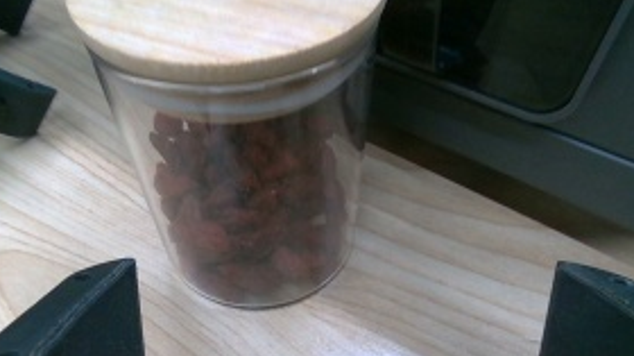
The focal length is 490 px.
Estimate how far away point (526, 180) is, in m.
0.153
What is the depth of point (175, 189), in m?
0.116
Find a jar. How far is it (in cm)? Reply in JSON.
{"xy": [234, 57], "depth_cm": 8.6}
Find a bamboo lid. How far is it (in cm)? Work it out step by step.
Location: (216, 30)
Opposite edges: (80, 30), (370, 30)
Size in the image = 370 - 80 = 290 px
Actual size: about 5.5 cm
Distance = focal length * actual size / size in the image = 490 * 5.5 / 290 = 9.3 cm
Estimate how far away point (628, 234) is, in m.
0.167
